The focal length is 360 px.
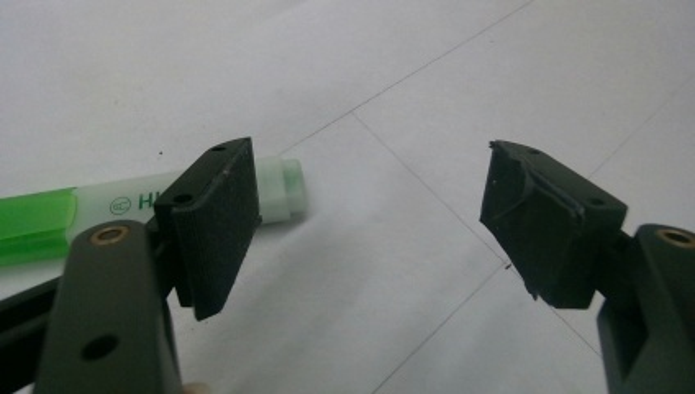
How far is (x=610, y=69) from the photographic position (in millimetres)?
190

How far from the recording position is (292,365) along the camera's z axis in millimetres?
117

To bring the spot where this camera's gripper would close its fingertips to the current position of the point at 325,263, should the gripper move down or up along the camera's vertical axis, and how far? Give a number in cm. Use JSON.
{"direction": "down", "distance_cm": 2.9}

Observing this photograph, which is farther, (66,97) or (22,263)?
(66,97)

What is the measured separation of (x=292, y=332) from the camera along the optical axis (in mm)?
121

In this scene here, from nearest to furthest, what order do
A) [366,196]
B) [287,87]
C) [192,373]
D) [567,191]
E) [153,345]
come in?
[153,345], [567,191], [192,373], [366,196], [287,87]

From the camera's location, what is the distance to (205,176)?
0.09 metres

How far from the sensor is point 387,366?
0.12 metres

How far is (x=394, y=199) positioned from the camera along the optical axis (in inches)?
5.78

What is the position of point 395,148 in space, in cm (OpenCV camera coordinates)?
(2.1, -2.2, 15.9)

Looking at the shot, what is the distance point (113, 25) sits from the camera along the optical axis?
0.608 feet

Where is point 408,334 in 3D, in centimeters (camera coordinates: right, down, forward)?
(2.1, 4.7, 12.2)

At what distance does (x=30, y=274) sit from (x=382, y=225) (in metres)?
0.13

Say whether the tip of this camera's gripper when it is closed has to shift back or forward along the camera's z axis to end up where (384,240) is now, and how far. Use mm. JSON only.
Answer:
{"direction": "forward", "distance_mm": 30}

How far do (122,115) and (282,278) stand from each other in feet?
0.35

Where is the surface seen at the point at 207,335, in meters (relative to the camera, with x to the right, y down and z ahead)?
(-0.047, 0.047, 0.119)

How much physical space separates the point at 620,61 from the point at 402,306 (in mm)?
184

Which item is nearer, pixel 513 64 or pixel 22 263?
pixel 22 263

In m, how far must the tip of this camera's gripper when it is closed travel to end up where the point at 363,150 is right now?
0.05

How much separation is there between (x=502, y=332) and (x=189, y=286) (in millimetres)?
104

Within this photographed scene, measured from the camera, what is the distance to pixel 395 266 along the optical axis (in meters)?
0.13

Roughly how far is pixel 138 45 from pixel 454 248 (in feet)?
0.60

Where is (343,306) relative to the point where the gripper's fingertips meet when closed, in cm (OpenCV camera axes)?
(-0.6, 4.3, 1.8)

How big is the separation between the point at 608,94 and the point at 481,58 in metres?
0.07

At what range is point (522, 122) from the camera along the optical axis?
17.0cm

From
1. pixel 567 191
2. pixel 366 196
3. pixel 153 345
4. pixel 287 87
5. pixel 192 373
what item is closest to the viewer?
pixel 153 345

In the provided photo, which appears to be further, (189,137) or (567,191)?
(189,137)
